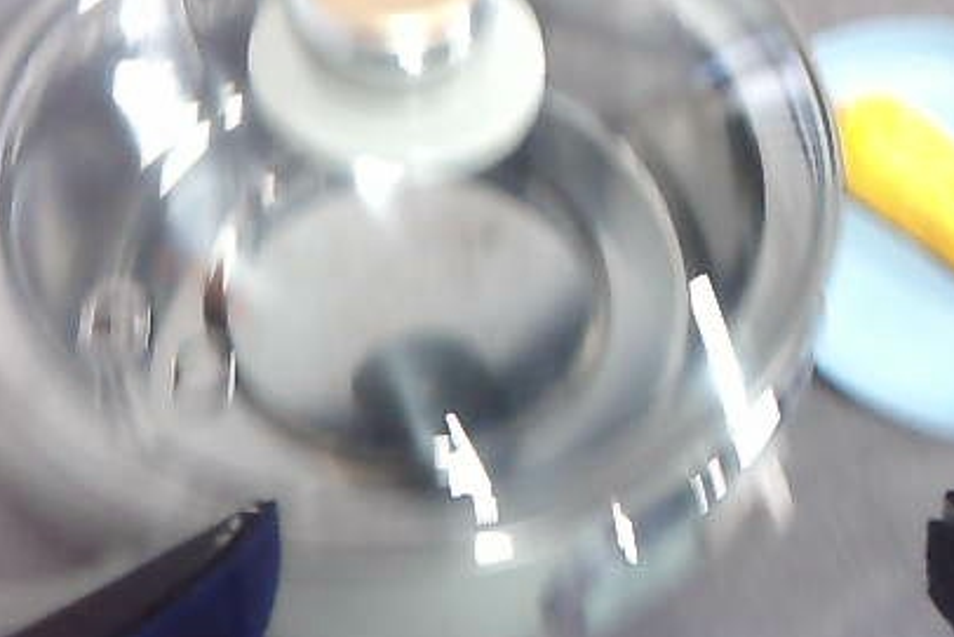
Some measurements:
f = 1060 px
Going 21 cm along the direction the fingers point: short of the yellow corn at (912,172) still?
Yes
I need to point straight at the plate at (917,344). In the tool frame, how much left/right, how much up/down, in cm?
It's 12.4 cm to the right and 9.0 cm down in the gripper's frame.
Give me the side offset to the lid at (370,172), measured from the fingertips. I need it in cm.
My estimate is 5.8 cm to the left.
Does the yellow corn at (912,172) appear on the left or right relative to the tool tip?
That's right.
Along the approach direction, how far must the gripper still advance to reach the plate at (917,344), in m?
Approximately 0.285 m.
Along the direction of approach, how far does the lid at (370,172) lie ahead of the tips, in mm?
Approx. 138 mm.
